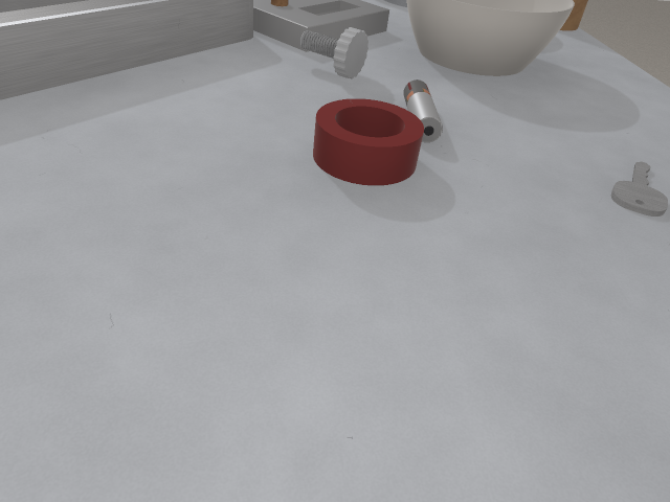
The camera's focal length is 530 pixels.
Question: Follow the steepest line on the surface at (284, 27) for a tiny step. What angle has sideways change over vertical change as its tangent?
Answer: 0°

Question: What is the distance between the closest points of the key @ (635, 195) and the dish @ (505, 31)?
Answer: 11.2 cm

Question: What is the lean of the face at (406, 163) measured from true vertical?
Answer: 1°

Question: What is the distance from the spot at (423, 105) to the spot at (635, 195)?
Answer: 11.0 cm

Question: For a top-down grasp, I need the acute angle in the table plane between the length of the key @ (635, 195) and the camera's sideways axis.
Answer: 62°

